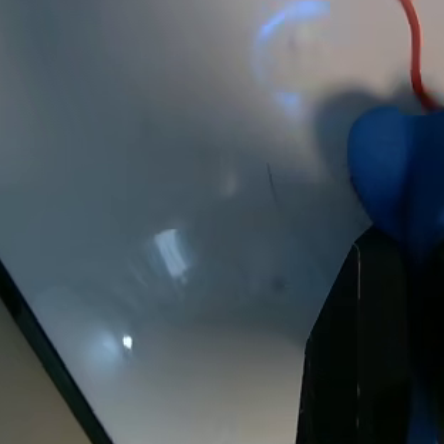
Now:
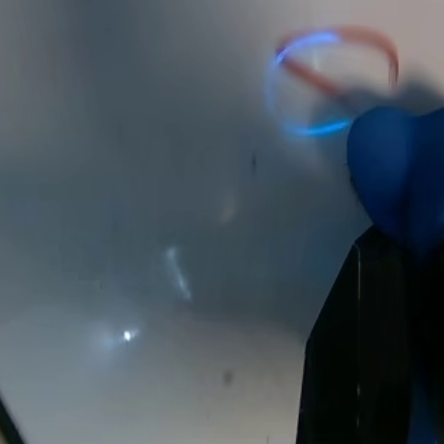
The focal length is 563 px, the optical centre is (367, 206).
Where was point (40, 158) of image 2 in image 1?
[83, 73]
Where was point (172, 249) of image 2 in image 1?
[224, 161]
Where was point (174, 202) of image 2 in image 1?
[224, 111]
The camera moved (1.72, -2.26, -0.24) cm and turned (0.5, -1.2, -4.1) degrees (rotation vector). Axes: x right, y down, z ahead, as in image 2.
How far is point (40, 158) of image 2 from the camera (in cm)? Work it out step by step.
Same point in image 1: (83, 73)
Lens distortion: small
Corrected for the turn = (83, 73) rotated by (-0.5, 1.2, 4.1) degrees = (108, 60)
Disparity in y = 60 - 158 = -98 px
Pixels from centre = 60 - 206 = -146 px
Depth = (focal length * move down - pixels from centre * move ahead) / disparity = (563 * (-2.26) - (-146) * (-0.24)) / (-98) = (-1272.38 - 35.04) / (-98) = -1307.42 / (-98) = 13.3 cm
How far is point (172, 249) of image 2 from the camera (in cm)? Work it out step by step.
Same point in image 1: (224, 161)
Lens distortion: small
Corrected for the turn = (224, 161) rotated by (-0.5, 1.2, 4.1) degrees = (240, 157)
Disparity in y = 157 - 249 = -92 px
Pixels from centre = 157 - 206 = -49 px
Depth = (focal length * move down - pixels from centre * move ahead) / disparity = (563 * (-2.26) - (-49) * (-0.24)) / (-92) = (-1272.38 - 11.76) / (-92) = -1284.14 / (-92) = 14.0 cm
